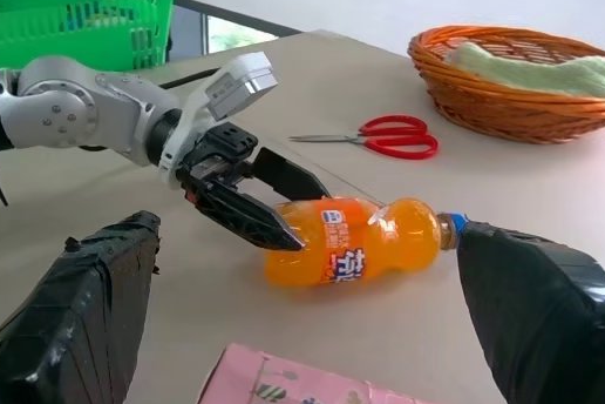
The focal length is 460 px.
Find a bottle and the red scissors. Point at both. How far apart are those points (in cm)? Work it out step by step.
Bottle: pixel (359, 238), depth ≈ 30.8 cm
Red scissors: pixel (385, 133), depth ≈ 52.3 cm
Difference across the image ≈ 12.7 cm
Depth difference = 52.3 - 30.8 = 21.5 cm
Straight-line distance = √(difference across the image² + depth difference²) = √(12.7² + 21.5²) = 25.0 cm
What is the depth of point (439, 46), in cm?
62.8
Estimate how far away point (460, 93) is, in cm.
51.2
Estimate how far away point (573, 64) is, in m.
0.496
